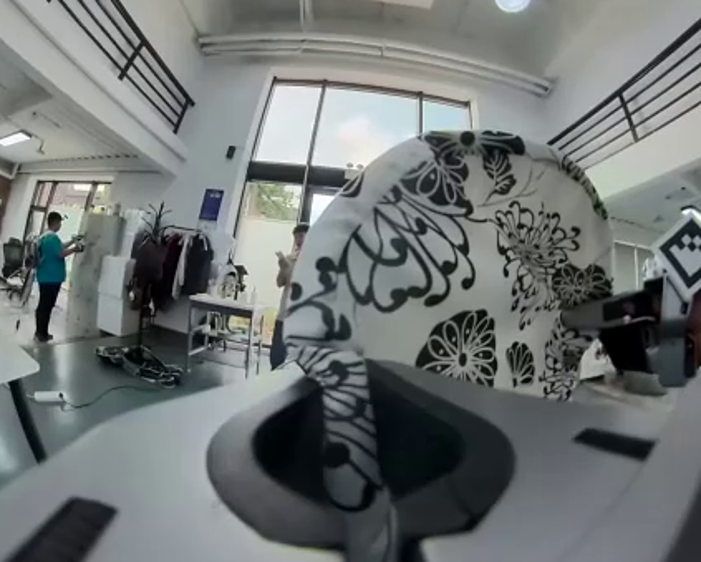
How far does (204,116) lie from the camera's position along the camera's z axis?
114.69 inches

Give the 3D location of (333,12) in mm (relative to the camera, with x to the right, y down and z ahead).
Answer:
(-297, -4392, 2698)

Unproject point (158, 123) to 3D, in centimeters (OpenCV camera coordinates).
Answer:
(-233.3, -178.3, 216.7)

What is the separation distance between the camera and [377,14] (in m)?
2.69

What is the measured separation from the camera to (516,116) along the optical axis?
3.13 meters

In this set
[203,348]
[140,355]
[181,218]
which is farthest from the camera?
[181,218]

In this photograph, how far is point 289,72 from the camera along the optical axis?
313.1cm

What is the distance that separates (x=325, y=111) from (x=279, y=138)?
2.814 ft

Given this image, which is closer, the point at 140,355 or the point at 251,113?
the point at 140,355

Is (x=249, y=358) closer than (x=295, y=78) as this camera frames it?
Yes

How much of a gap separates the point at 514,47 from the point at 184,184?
609.4 centimetres

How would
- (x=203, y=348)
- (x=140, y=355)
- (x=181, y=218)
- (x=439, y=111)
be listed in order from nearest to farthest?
(x=140, y=355) < (x=203, y=348) < (x=181, y=218) < (x=439, y=111)

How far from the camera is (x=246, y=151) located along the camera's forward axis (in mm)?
3025

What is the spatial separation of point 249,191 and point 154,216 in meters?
1.32

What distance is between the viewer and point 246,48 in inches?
106.01

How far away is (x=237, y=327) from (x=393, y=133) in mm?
3607

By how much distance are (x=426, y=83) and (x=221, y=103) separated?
129.26 inches

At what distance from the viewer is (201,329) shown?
7.427 feet

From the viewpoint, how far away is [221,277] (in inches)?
106.51

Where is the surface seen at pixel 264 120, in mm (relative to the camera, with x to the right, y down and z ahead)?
(-1374, -2470, 3273)

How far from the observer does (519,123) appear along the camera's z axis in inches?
123.11

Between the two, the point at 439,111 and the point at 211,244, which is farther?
the point at 439,111

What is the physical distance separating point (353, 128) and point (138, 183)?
339.4 centimetres
